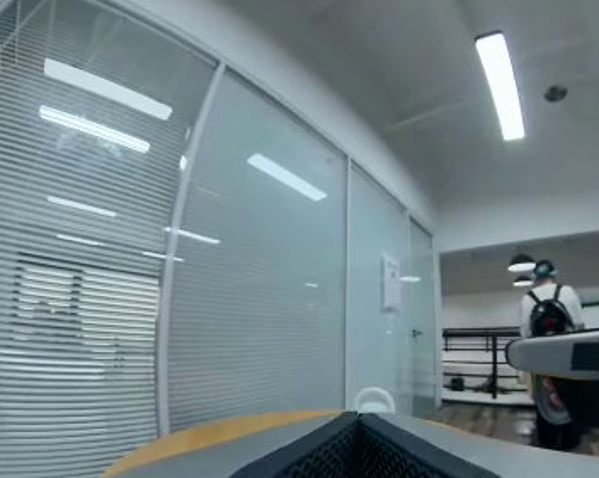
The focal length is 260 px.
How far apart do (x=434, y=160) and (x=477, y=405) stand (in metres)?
3.503

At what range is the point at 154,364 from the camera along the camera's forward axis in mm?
813

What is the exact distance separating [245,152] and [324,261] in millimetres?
750

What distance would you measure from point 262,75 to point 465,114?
2457 mm

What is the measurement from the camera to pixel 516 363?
0.133m

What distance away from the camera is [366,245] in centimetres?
193.1

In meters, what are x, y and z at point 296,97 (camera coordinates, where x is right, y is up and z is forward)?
(-0.040, 0.946, 1.684)

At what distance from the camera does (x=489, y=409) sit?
2086 mm

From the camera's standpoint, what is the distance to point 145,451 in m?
0.512

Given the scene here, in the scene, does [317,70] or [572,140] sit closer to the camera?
[317,70]

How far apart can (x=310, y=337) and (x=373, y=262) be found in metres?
0.881

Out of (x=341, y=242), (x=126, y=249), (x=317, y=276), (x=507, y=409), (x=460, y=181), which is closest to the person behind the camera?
(x=126, y=249)

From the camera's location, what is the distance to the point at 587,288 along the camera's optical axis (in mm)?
2625

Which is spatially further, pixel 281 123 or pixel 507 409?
pixel 507 409

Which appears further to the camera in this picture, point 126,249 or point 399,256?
point 399,256

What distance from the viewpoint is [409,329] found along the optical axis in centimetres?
220.6

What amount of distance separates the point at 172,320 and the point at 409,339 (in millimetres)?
2079

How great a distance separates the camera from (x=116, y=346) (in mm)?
751

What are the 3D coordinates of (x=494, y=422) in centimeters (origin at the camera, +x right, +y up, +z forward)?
(192.5, -181.8, 169.3)

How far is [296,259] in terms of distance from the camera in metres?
1.412

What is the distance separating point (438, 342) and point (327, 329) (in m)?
2.159

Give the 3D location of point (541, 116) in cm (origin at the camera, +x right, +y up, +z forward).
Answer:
(275.4, 164.0, 218.6)

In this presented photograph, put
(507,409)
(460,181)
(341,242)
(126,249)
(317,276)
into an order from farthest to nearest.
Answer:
(460,181), (507,409), (341,242), (317,276), (126,249)
